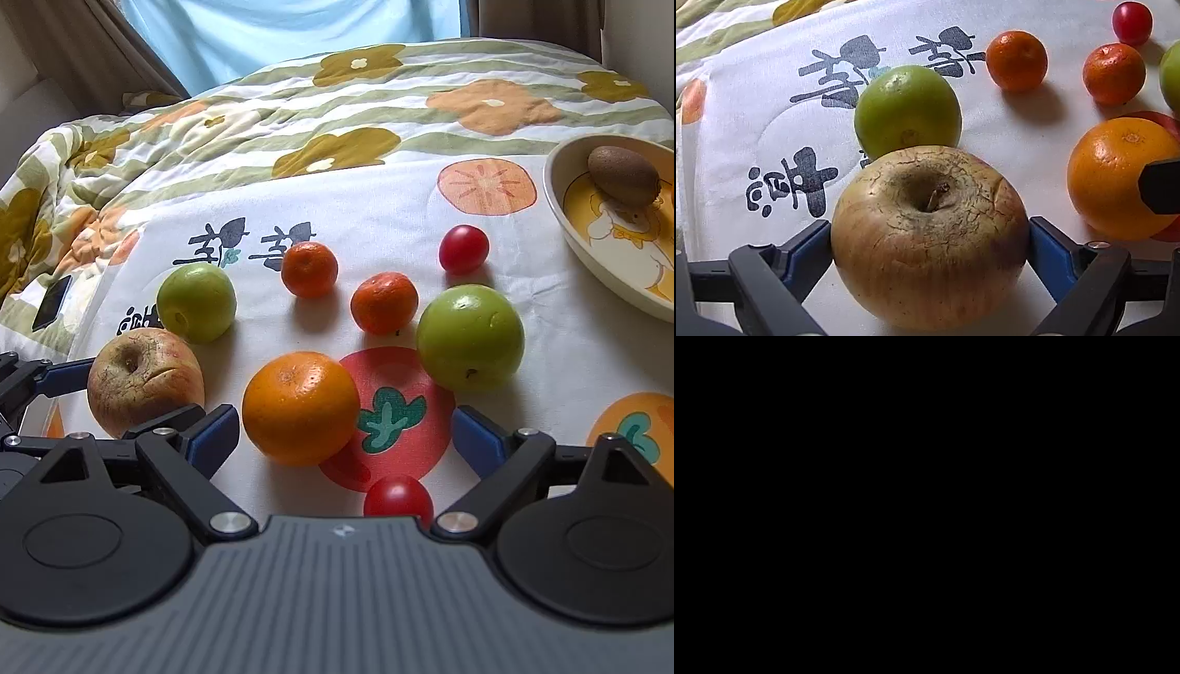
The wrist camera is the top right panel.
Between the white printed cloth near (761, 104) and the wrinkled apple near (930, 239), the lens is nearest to the wrinkled apple.
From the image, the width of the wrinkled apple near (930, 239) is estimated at 6.4 centimetres.
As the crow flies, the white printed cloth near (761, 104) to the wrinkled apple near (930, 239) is 18.7 centimetres.
